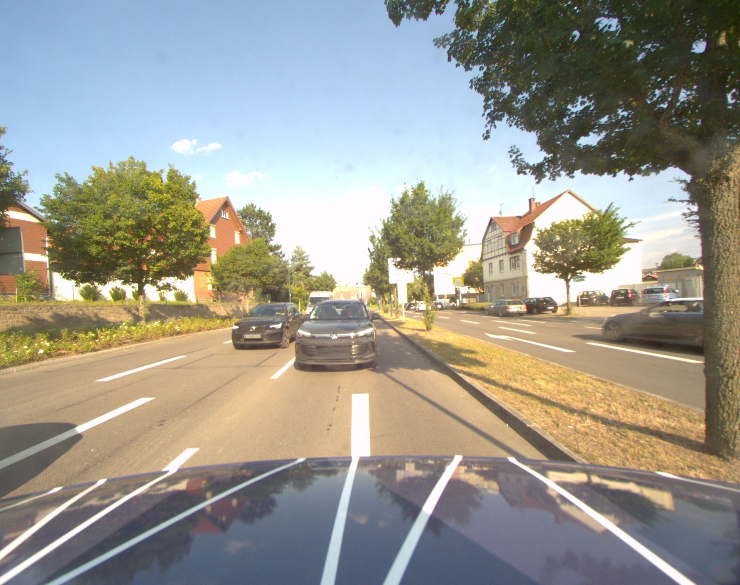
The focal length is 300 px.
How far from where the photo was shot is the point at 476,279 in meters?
52.2

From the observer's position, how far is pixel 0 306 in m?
15.9

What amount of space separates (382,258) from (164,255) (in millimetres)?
14314

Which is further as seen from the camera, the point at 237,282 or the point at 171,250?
the point at 237,282

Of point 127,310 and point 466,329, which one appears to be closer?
point 466,329

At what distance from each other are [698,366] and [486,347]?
4.46 metres

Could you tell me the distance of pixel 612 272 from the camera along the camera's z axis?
236 ft

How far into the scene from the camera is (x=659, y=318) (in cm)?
913

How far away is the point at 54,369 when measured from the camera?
814cm

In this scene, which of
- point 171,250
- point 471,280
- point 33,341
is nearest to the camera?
point 33,341

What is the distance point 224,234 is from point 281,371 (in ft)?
109

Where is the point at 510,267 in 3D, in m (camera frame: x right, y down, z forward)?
(16.63, -2.88, 36.96)

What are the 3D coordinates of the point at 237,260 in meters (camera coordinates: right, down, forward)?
(-10.46, -2.49, 23.58)

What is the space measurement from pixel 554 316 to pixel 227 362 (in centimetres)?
2381

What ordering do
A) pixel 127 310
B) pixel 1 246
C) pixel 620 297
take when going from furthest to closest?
pixel 620 297
pixel 127 310
pixel 1 246

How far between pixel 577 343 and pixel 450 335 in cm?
434

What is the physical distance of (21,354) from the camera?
8527 millimetres

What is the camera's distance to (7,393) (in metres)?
5.80

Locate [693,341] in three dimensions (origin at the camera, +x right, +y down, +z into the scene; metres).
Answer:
(7.83, 1.20, 7.67)

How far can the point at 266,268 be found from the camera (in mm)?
24569

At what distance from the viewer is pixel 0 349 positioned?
842cm

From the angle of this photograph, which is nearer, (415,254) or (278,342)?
(278,342)

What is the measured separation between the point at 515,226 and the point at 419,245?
3190cm
